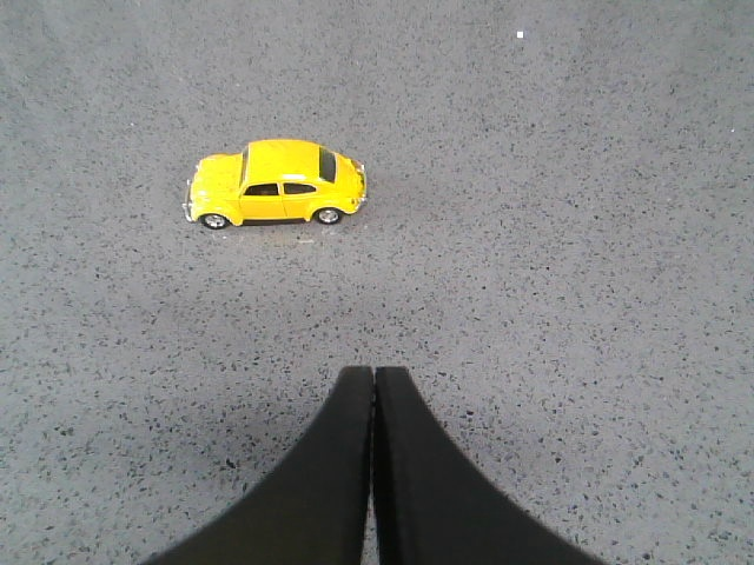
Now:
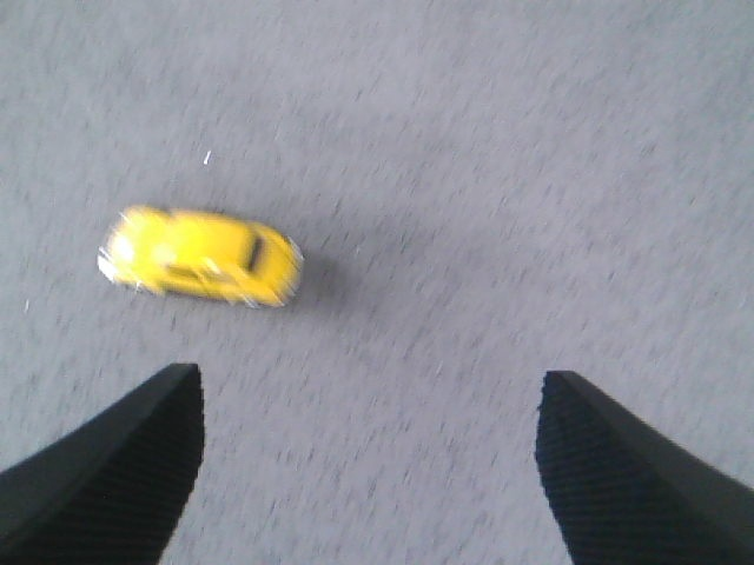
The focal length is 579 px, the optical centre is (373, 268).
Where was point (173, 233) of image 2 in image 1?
moved
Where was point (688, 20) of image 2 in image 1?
out of view
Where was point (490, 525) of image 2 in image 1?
[454, 372]
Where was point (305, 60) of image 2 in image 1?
[195, 50]
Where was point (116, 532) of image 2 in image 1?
on the gripper
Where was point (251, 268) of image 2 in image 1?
moved
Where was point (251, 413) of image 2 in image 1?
[190, 332]
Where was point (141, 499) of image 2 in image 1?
on the gripper
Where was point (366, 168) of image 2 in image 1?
[267, 115]
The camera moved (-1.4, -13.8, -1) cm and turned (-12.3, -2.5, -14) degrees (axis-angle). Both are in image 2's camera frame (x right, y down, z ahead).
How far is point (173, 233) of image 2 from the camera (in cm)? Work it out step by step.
Same point in image 1: it moved, so can't triangulate
Depth ~ 29.2 cm
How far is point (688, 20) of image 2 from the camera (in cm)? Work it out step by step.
Same point in image 1: out of view, so can't triangulate
Depth ~ 45.2 cm
